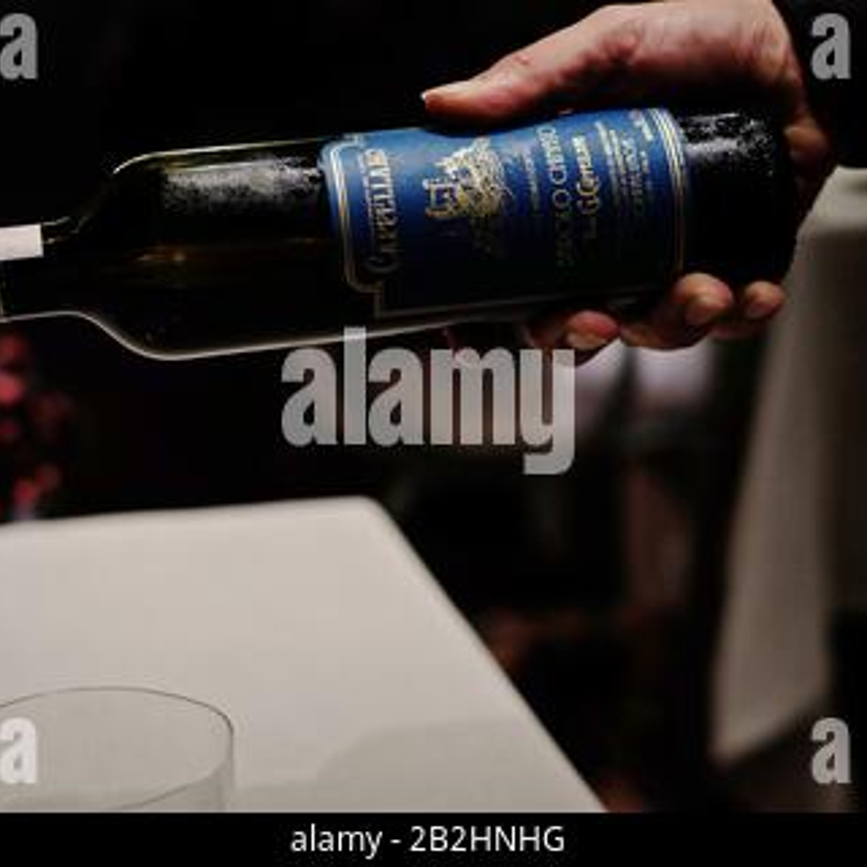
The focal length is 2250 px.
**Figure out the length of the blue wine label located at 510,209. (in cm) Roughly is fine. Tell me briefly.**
That's around 11 centimetres.

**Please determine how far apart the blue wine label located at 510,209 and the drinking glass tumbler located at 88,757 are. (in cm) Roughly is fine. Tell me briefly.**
approx 23 centimetres

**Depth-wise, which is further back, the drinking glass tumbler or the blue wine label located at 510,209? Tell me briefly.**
The blue wine label.

